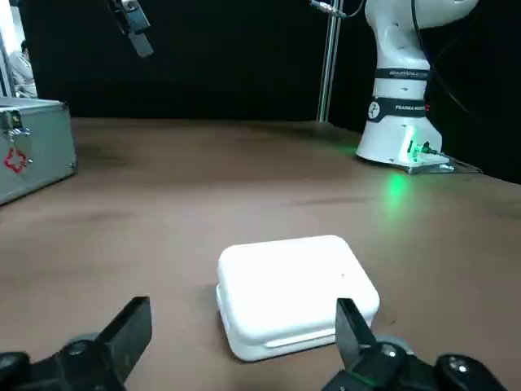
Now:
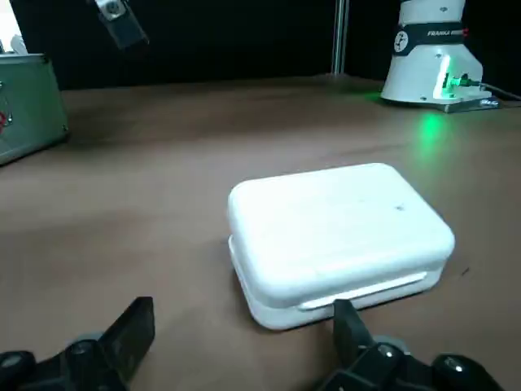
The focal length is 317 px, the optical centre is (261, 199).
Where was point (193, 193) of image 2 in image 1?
[187, 240]
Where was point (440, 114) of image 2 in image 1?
[405, 174]
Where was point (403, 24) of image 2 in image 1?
[376, 96]
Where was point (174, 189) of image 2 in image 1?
[171, 235]
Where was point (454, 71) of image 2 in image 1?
[417, 139]
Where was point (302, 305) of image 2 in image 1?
[267, 344]
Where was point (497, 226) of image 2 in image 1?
[425, 287]
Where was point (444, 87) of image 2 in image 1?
[408, 152]
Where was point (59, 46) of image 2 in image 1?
[65, 78]
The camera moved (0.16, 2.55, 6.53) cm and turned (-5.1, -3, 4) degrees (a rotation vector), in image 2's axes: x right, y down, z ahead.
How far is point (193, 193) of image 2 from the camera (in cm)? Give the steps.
In image 1: (187, 240)
Lens distortion: small
Corrected for the turn = (187, 240) rotated by (5.1, 3, -4) degrees = (207, 216)
Disparity in y = 216 - 193 = 23 px
Pixels from centre = 216 - 199 = 17 px
Depth = (focal length * move down - pixels from centre * move ahead) / disparity = (317 * 2.55 - 17 * 6.53) / 23 = (808.35 - 111.01) / 23 = 697.34 / 23 = 30.3 cm
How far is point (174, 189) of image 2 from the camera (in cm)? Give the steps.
In image 1: (171, 235)
Lens distortion: small
Corrected for the turn = (171, 235) rotated by (5.1, 3, -4) degrees = (191, 212)
Disparity in y = 212 - 189 = 23 px
Pixels from centre = 212 - 199 = 13 px
Depth = (focal length * move down - pixels from centre * move ahead) / disparity = (317 * 2.55 - 13 * 6.53) / 23 = (808.35 - 84.89) / 23 = 723.46 / 23 = 31.5 cm
